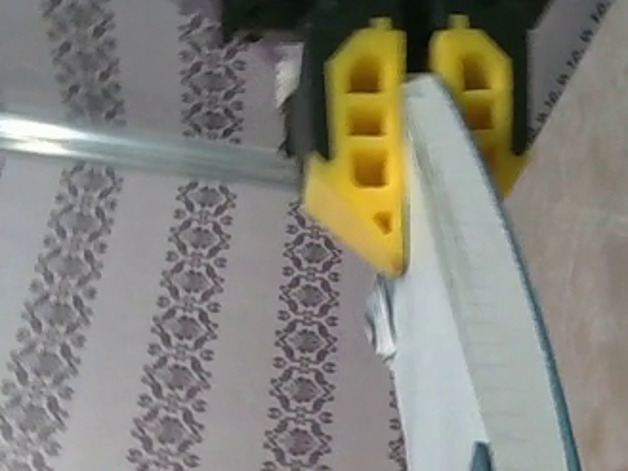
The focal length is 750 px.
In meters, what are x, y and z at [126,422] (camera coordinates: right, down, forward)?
(-0.190, 0.192, 0.772)

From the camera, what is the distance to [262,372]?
82.0cm

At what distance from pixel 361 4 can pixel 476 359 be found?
0.396 feet

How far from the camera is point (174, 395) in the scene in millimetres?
794

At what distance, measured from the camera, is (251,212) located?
942mm

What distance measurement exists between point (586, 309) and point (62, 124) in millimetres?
656

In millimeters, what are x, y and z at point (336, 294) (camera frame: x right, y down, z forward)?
(28, 71, 889)

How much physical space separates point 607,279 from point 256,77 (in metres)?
0.464

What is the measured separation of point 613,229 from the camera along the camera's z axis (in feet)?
1.841

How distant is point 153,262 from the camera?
88.5 cm

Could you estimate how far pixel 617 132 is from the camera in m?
0.582

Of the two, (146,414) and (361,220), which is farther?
(146,414)

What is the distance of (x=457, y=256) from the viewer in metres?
0.131

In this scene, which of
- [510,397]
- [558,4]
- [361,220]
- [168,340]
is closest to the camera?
[510,397]

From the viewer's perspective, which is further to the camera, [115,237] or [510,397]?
[115,237]

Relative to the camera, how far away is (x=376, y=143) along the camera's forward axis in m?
0.197

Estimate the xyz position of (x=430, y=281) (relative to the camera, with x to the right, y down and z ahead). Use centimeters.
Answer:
(2.3, 0.9, 14.4)

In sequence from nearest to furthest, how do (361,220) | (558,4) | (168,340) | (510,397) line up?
(510,397) → (361,220) → (558,4) → (168,340)

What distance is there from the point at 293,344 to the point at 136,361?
0.553 feet

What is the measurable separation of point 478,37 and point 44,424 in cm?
68.5

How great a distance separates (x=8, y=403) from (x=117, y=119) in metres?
0.352

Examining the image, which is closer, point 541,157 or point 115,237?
point 541,157

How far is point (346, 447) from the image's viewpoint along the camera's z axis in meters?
0.780
